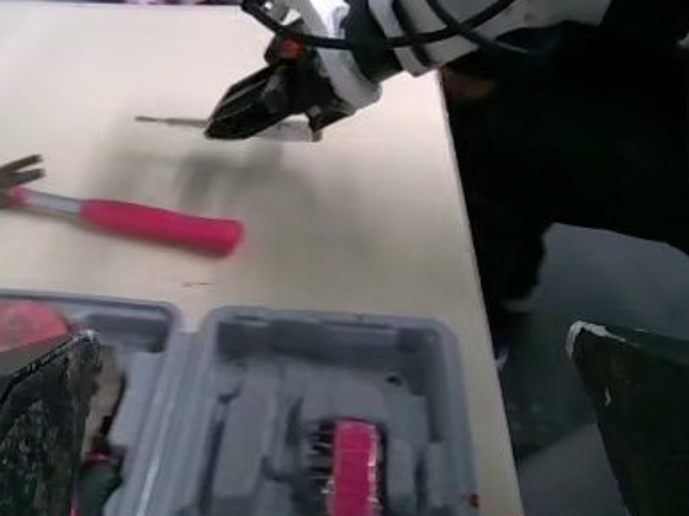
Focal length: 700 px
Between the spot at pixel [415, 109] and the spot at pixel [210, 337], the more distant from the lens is the spot at pixel [415, 109].
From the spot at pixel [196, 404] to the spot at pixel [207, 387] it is one centimetre.
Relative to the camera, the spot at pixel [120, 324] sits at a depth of thirty-one centimetres.
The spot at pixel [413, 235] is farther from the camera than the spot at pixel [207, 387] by eleven centimetres.
